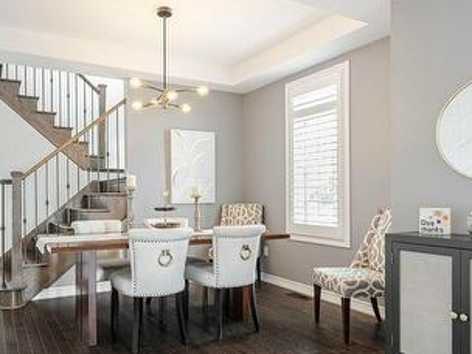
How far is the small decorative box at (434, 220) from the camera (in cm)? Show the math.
Endpoints: (418, 221), (451, 221)
Real span ~ 20.5 cm
Span in the image = 451 - 418 = 33 px
Focal length ~ 400 px
Depth = focal length * real span / span in the image = 400 * 20.5 / 33 = 248.5 cm
